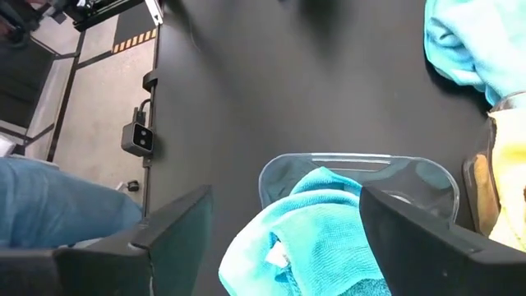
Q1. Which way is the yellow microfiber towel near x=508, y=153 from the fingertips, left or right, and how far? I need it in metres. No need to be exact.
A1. 0.18 metres right

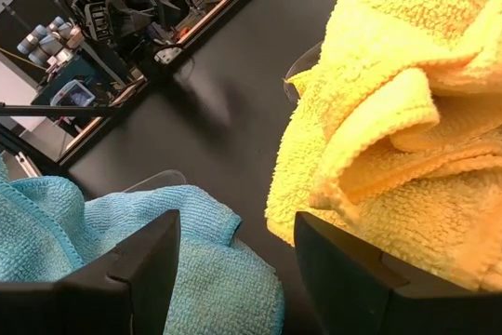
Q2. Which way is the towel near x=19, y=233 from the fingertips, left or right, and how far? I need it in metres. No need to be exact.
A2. 0.09 metres left

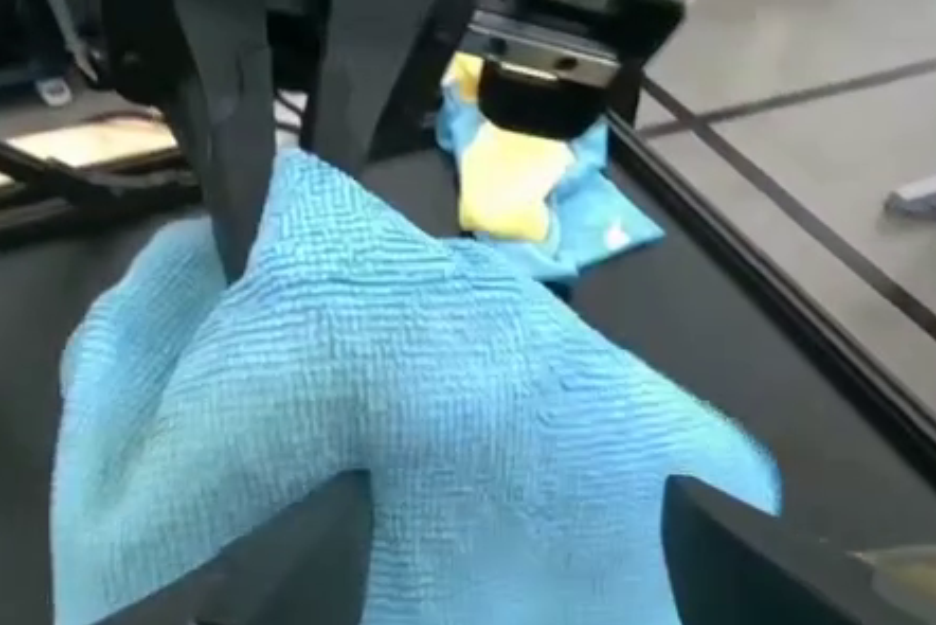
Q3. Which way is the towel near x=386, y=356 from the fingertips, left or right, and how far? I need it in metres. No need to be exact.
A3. 0.02 metres left

